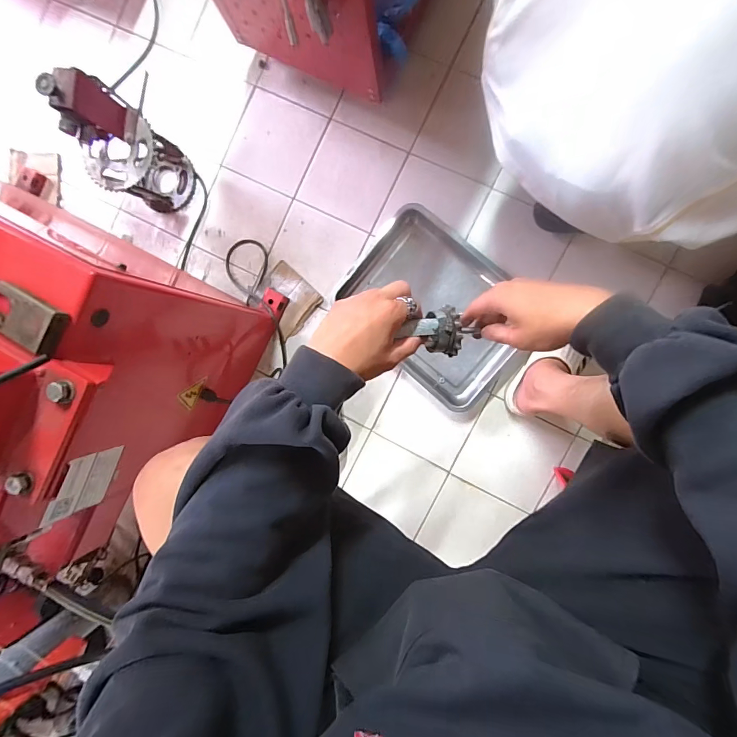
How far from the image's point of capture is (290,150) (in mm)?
947

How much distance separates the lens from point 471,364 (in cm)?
88.1

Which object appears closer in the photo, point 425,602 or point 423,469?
point 425,602

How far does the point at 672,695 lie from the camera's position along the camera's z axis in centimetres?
32.8

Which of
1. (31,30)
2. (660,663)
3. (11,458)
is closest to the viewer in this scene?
(660,663)

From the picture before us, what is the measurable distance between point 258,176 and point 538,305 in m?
0.840

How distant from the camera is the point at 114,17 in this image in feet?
3.474

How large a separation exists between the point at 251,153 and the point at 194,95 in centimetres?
20.7

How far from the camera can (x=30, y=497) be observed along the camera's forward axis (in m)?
0.410

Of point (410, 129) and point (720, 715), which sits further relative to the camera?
point (410, 129)

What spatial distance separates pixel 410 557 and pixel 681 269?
841 millimetres

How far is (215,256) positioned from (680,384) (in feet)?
3.185

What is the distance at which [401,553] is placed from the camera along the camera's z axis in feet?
1.469

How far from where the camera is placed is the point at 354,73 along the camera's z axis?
871 millimetres

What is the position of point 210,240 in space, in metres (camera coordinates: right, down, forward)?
(-0.398, -0.321, 0.977)

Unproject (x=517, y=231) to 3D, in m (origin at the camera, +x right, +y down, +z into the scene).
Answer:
(0.324, -0.298, 0.846)

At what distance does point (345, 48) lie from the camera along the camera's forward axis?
28.96 inches

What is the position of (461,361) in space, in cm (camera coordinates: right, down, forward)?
(21.3, -1.5, 88.7)

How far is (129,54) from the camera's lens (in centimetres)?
101.0

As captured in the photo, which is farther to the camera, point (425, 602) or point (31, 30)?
point (31, 30)

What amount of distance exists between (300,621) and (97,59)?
55.32 inches

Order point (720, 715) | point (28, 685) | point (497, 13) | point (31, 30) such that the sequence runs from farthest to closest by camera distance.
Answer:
point (31, 30) → point (28, 685) → point (497, 13) → point (720, 715)

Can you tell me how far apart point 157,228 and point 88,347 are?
0.696m
